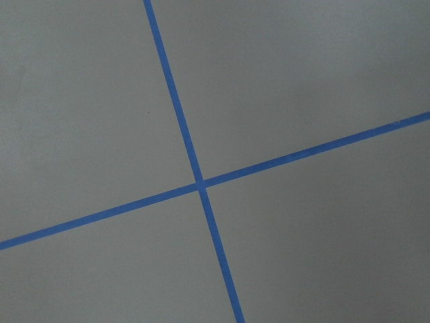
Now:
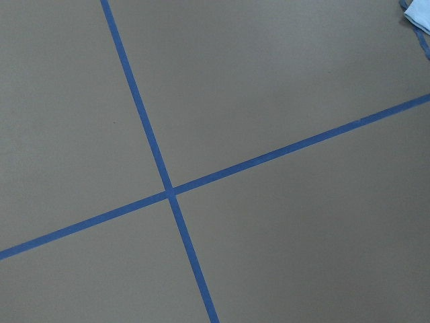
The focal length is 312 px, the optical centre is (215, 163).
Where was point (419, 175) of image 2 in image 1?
out of view
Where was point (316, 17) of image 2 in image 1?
[360, 12]
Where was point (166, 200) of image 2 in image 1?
[196, 192]
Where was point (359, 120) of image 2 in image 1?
[398, 122]
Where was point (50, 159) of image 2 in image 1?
[85, 144]
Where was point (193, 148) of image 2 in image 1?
[225, 141]
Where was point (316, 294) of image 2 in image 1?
[342, 296]
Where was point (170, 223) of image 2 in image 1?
[199, 214]
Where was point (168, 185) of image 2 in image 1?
[199, 177]
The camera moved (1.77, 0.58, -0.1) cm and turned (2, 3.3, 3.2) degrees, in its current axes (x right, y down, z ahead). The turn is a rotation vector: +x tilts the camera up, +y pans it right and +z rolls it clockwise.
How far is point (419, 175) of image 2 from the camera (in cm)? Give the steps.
In image 1: out of view, so can't triangulate
Estimated depth ≈ 40.9 cm
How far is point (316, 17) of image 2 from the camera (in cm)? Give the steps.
In image 1: (360, 12)
Lens distortion: small
With the camera's turn undone = (360, 12) rotated by (-2, -3.3, -3.2) degrees = (329, 22)
Parallax in x = 329 - 316 = 13 px
Pixels from centre = 329 - 215 = 114 px
Depth = (focal length × move right - pixels from centre × move ahead) / parallax = (312 × 1.77 - 114 × (-0.1)) / 13 = (552.24 - (-11.4)) / 13 = 563.64 / 13 = 43.4 cm
